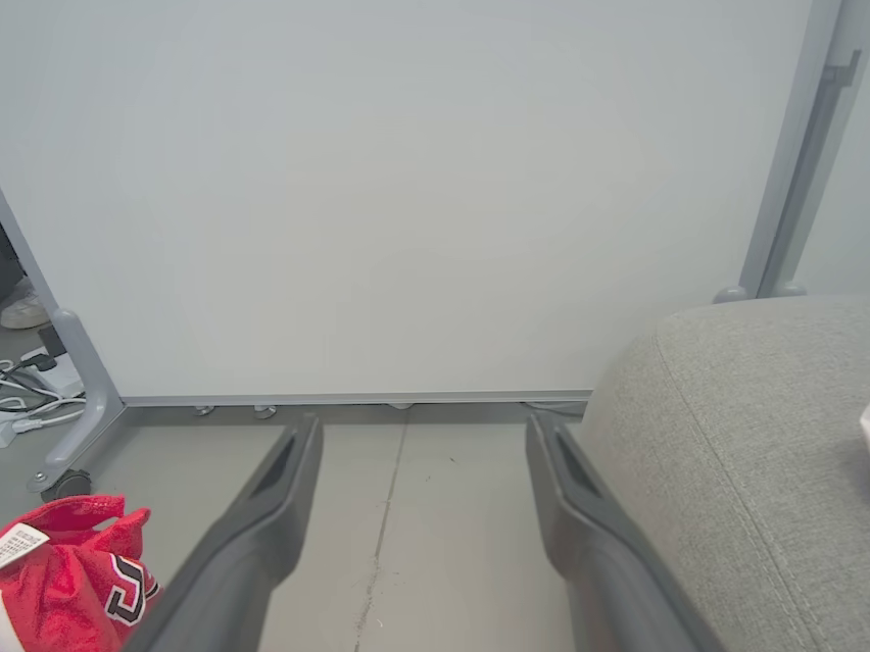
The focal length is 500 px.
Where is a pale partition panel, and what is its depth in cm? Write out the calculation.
Pixel: (376, 180)
Opposite edges: (0, 186), (763, 186)
Size in the image = 763 - 0 = 763 px
Real size ≈ 91.8 cm
Distance from the camera = focal length × real size / size in the image = 500 × 91.8 / 763 = 60.2 cm
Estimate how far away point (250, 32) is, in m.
0.506
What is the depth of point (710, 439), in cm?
27.3
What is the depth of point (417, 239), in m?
0.624
